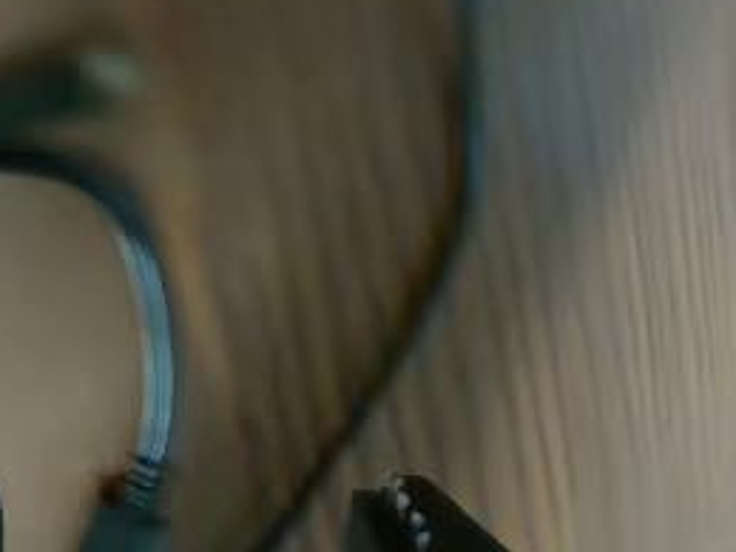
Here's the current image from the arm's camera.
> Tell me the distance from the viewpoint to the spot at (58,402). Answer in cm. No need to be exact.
17
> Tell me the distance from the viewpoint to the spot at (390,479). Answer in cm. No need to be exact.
22
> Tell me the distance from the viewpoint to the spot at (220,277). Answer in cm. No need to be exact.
18
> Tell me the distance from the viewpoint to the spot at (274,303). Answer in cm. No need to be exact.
19
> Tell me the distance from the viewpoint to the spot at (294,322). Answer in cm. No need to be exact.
19
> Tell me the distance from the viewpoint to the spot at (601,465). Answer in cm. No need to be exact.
26
